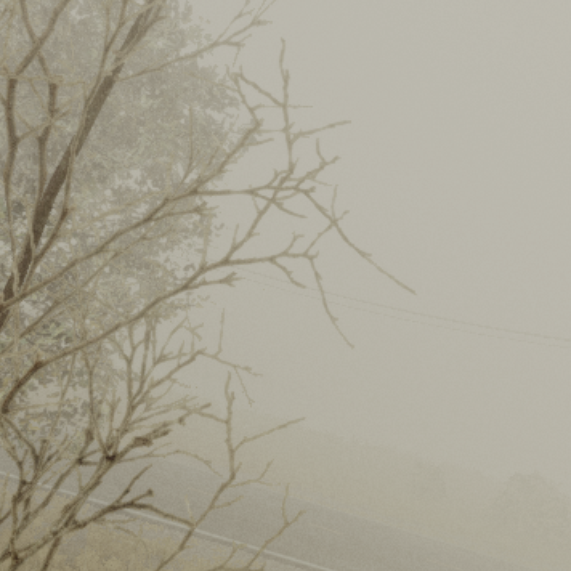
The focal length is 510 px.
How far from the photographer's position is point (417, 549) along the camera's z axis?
19478mm

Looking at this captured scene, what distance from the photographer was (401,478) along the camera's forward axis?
32831 millimetres

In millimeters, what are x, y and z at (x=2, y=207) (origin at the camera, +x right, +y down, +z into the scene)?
(-3724, -936, 7567)

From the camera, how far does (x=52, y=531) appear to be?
3153 millimetres

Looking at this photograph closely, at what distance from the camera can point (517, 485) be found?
28672mm

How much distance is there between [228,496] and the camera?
67.6 feet

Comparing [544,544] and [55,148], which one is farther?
[544,544]

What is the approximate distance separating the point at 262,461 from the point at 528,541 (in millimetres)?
15314

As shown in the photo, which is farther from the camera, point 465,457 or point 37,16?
point 465,457

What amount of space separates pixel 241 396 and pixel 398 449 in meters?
19.8

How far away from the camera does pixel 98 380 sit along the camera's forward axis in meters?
14.5

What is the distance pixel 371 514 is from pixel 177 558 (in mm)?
12575

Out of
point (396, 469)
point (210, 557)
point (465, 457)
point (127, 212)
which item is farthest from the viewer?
point (465, 457)

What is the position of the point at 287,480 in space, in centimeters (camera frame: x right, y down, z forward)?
(18, 1018, 2538)

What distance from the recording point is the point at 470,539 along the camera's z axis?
23505 mm

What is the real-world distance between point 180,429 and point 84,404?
19.6 m

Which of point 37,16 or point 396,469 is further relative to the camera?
point 396,469

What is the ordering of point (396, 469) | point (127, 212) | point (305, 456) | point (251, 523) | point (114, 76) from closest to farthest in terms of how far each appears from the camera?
point (114, 76), point (127, 212), point (251, 523), point (305, 456), point (396, 469)

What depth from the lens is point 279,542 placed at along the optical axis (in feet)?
55.7

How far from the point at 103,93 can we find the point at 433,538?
78.8ft

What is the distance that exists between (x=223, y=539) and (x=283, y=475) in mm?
11529
